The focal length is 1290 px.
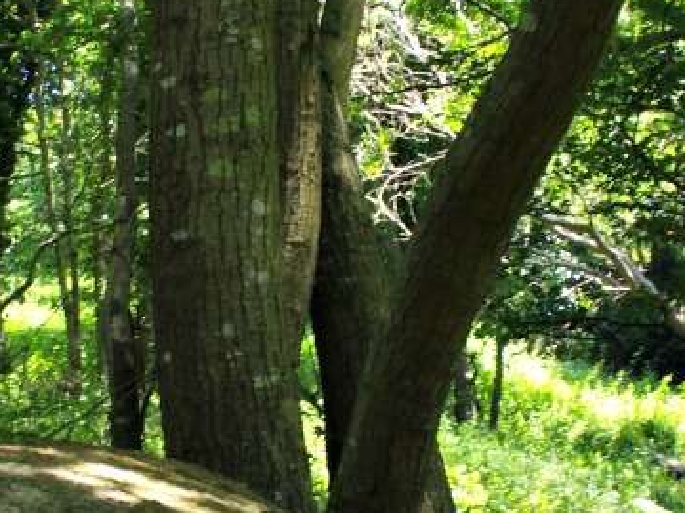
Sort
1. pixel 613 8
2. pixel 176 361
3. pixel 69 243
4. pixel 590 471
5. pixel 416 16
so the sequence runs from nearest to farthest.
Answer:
pixel 613 8
pixel 176 361
pixel 69 243
pixel 416 16
pixel 590 471

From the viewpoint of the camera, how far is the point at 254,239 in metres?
5.07

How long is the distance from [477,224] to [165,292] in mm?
1392

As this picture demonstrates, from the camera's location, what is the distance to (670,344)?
28.2 meters

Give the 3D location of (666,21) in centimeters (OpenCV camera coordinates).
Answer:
(170, -123, 701)

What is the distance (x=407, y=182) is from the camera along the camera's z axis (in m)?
14.9

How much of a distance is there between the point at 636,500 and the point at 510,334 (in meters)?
5.64

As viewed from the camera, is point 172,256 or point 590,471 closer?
point 172,256

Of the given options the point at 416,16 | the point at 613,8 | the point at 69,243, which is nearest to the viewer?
the point at 613,8

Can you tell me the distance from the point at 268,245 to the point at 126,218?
283 cm

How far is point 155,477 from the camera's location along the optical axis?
14.4ft

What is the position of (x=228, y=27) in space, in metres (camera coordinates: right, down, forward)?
(-0.45, -0.91, 5.13)

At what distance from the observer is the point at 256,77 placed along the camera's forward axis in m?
5.17

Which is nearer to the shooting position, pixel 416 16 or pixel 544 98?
pixel 544 98

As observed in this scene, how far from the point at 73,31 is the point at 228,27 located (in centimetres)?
581

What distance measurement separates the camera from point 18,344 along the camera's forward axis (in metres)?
19.2

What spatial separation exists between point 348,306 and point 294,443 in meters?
0.86

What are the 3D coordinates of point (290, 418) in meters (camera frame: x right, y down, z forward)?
(-0.20, 0.64, 5.11)

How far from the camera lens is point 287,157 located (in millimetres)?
5521

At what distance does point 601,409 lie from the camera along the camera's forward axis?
25.0 metres

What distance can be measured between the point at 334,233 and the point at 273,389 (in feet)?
3.31

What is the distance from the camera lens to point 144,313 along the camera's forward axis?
882 centimetres

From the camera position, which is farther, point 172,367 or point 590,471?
point 590,471
